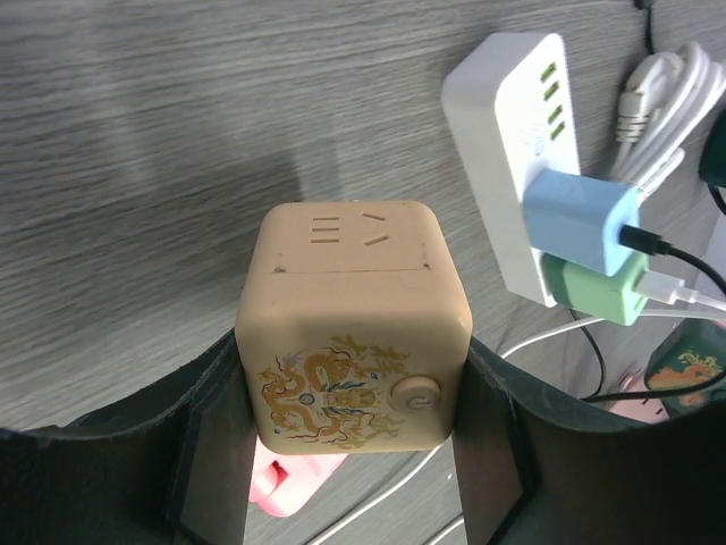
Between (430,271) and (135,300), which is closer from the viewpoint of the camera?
(430,271)

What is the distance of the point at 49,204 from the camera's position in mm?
123

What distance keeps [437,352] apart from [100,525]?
2.83 inches

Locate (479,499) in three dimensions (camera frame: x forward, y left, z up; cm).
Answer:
(9.7, -2.5, -4.9)

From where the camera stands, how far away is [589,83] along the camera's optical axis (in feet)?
0.89

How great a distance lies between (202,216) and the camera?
15.2 centimetres

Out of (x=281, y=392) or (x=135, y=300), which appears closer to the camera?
(x=281, y=392)

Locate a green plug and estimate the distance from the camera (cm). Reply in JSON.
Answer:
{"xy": [596, 284], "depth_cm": 22.7}

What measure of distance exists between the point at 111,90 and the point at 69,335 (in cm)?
7.6

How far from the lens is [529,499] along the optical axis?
69 mm

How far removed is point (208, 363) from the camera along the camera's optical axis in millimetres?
102

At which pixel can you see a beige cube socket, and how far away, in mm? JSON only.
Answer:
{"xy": [352, 324], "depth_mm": 101}

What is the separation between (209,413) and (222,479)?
0.02m

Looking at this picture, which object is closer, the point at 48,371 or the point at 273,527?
the point at 48,371

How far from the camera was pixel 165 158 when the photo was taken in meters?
0.14

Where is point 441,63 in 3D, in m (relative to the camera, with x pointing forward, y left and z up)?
(0.193, -0.034, 0.092)

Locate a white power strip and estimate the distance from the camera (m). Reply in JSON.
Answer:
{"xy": [511, 136], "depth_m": 0.193}

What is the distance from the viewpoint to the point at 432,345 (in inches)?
4.09

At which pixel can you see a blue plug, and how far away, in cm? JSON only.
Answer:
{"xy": [581, 221], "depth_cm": 19.5}

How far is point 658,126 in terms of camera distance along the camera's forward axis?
28.6 cm

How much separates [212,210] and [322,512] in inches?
7.65
